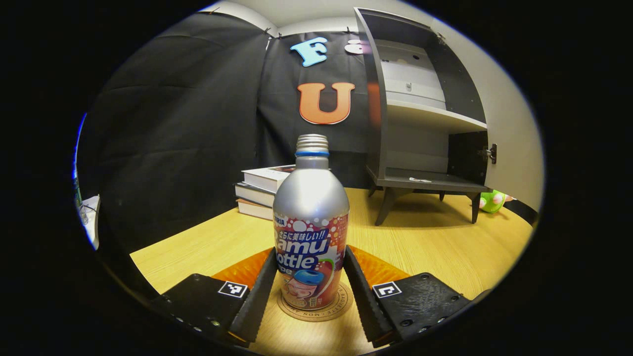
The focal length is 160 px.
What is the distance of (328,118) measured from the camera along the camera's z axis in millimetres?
719

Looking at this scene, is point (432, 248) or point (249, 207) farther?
point (249, 207)

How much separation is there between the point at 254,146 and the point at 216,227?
614 millimetres

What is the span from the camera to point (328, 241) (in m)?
0.10

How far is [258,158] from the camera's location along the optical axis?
83.0 centimetres

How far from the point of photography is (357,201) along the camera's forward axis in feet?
1.75

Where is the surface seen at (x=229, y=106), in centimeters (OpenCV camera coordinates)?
(-44.5, -42.8, 64.8)

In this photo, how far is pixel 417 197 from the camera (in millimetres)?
560

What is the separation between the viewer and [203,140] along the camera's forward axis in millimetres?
589

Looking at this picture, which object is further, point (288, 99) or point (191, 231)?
point (288, 99)

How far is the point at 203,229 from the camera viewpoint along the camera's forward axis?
0.27 m

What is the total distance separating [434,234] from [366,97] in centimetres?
72.6

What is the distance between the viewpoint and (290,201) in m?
0.10

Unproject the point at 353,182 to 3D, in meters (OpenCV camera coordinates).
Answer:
(0.186, 0.020, 0.744)

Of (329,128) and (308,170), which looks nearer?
(308,170)

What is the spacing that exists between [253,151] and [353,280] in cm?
83.9

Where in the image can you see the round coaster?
(316, 315)

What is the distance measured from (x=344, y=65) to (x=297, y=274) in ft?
3.44
